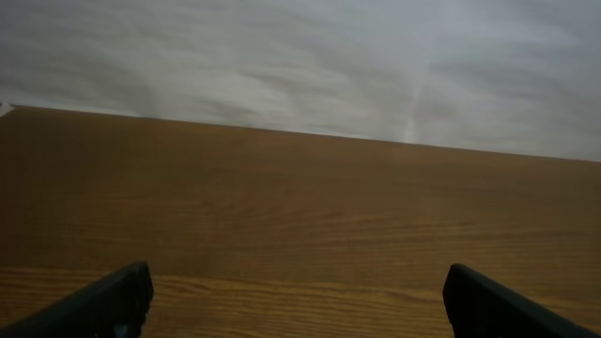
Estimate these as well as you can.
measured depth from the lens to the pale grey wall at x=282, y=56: 561 mm
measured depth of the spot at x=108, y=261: 304 mm
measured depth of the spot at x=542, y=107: 616 mm
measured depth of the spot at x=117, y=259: 307 mm
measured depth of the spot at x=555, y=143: 659 mm
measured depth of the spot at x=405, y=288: 316 mm
